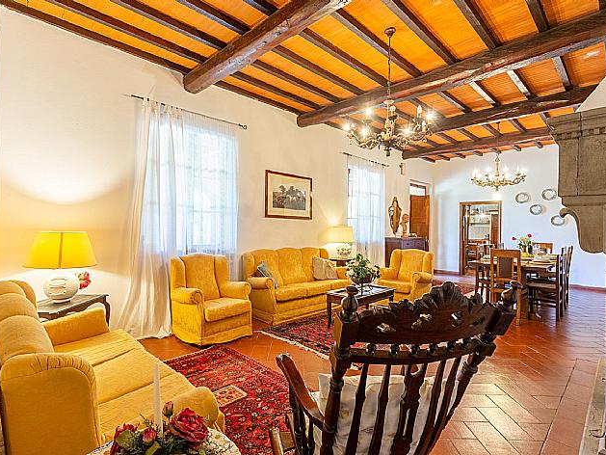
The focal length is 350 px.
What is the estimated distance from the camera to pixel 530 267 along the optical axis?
5112mm

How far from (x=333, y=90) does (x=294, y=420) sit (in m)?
4.78

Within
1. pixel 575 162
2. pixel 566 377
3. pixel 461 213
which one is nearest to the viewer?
pixel 575 162

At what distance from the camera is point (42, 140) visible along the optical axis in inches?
133

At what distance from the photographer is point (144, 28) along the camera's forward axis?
353cm

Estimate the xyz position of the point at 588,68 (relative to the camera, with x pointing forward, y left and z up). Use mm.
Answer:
(4521, -3612, 2009)

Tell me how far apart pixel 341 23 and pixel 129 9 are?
6.46ft

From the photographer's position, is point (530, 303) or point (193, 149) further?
point (530, 303)

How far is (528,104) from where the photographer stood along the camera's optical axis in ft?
18.0

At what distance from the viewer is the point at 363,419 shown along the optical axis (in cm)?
128

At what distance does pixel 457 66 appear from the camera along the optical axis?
13.8ft

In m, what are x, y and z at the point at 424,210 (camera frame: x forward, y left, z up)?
(10.02, -3.43, 0.48)

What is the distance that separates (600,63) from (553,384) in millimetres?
3861

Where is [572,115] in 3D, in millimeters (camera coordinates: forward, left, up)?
(1544, -1168, 487)

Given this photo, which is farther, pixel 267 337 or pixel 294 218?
pixel 294 218

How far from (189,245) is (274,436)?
3.35 m

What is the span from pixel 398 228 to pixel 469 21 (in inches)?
240

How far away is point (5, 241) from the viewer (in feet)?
10.3

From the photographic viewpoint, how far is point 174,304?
4.02 meters

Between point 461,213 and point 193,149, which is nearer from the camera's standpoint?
point 193,149

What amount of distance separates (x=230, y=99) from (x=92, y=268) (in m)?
2.92

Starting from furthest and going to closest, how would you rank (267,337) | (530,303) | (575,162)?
1. (530,303)
2. (267,337)
3. (575,162)

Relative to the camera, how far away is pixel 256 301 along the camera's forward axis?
189 inches
